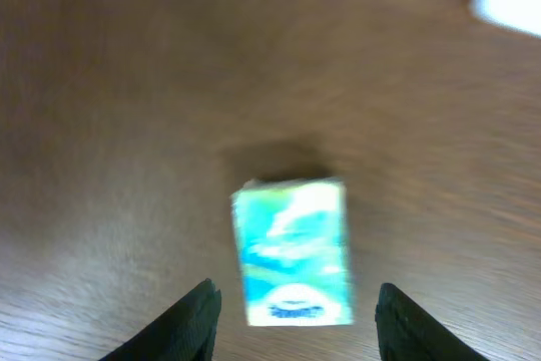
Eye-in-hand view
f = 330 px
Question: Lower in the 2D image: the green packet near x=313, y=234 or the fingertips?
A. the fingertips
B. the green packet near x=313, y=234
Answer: A.

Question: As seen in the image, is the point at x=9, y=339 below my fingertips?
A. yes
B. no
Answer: A.

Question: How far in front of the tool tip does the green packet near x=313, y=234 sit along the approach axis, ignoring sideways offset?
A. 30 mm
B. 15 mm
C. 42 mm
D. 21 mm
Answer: C.

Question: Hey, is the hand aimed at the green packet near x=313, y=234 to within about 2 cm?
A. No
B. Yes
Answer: B.

